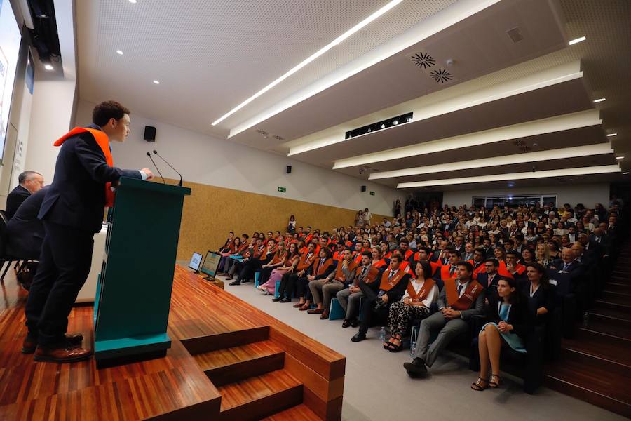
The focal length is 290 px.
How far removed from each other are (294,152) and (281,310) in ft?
17.1

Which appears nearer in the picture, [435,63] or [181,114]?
[435,63]

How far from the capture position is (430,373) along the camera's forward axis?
7.99 ft

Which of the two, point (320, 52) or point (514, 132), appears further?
point (514, 132)

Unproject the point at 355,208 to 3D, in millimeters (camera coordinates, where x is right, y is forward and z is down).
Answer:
(1489, 10867, -66)

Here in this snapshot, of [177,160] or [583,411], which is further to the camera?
[177,160]

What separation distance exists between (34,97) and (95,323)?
456 centimetres

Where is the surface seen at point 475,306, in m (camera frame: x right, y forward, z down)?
(1.49, 2.70, 0.90)

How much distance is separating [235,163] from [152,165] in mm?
2025

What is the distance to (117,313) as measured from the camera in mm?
1280

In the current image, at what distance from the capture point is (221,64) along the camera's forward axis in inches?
163

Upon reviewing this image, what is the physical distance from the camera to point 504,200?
10.4 metres

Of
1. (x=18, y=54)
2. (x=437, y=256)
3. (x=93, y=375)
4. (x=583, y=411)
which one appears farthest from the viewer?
(x=437, y=256)

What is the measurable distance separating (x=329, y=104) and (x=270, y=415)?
4.38 meters

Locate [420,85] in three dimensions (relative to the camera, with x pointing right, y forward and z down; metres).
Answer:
(1.47, 4.05, -1.75)

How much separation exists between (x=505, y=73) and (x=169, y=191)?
15.3 ft

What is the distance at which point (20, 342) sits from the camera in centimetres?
144

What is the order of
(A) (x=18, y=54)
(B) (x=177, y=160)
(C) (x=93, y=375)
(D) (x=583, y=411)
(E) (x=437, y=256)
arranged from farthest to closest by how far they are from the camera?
(B) (x=177, y=160) → (E) (x=437, y=256) → (A) (x=18, y=54) → (D) (x=583, y=411) → (C) (x=93, y=375)

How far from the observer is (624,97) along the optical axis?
14.0ft

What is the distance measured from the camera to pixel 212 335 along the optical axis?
1726 millimetres

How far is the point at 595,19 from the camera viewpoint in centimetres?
296

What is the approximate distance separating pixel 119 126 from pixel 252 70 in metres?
3.27

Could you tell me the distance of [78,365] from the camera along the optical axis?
49.6 inches
